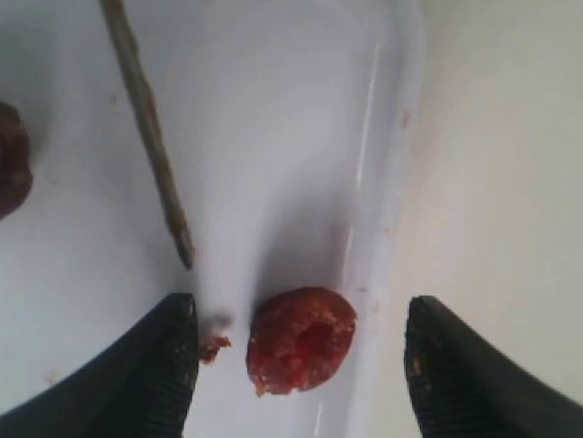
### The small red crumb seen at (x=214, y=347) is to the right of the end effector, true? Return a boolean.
false

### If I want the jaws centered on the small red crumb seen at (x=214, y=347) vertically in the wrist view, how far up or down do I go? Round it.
The small red crumb seen at (x=214, y=347) is 1 cm down.

